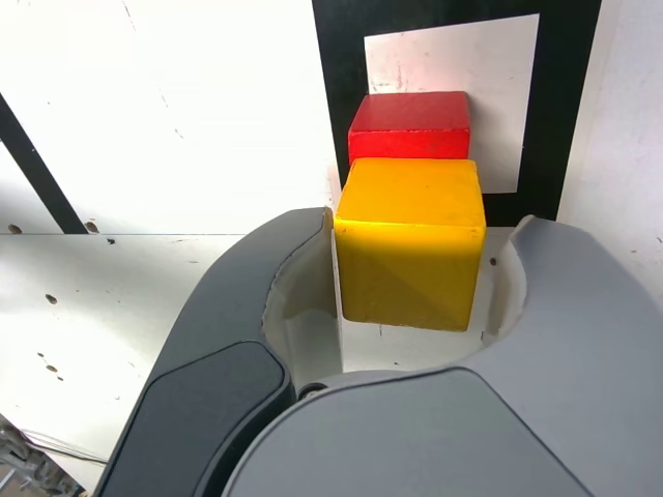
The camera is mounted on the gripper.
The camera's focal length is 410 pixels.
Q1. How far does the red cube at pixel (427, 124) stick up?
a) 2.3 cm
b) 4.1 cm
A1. b

